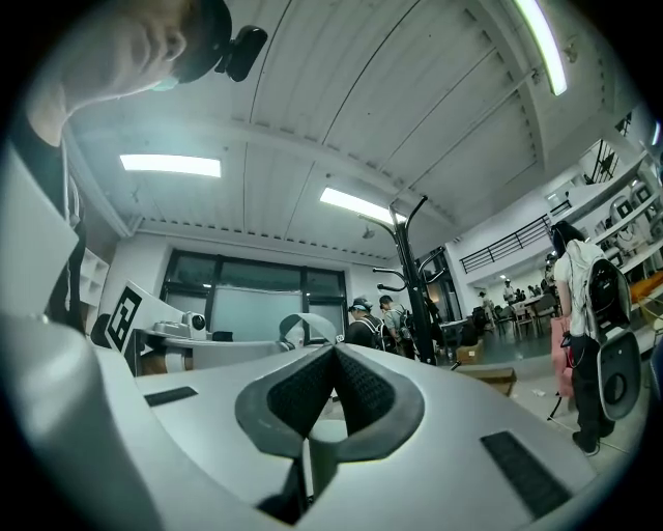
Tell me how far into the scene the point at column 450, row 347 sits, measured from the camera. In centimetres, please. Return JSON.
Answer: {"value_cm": 279}
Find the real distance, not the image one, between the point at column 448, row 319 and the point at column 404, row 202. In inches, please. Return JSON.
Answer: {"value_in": 169}
